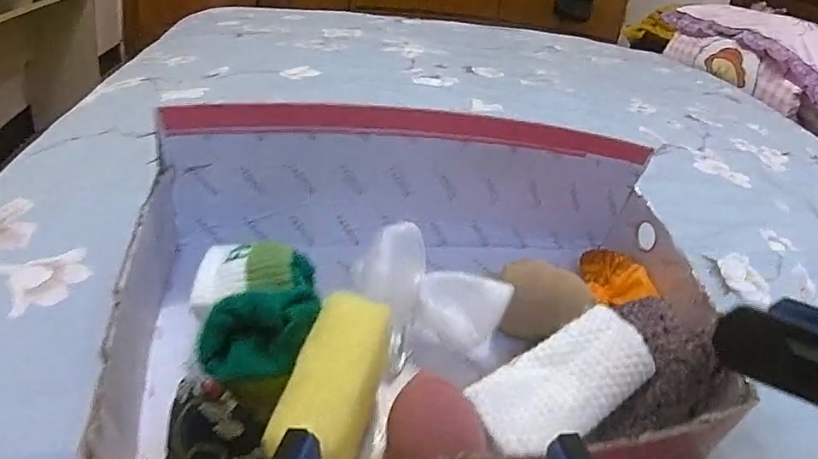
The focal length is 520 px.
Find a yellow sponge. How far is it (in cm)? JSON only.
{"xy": [330, 393], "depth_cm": 15.9}
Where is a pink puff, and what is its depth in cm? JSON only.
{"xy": [434, 424], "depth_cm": 19.2}
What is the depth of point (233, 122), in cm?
23.2
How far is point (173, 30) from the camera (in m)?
0.91
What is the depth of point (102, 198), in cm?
31.9
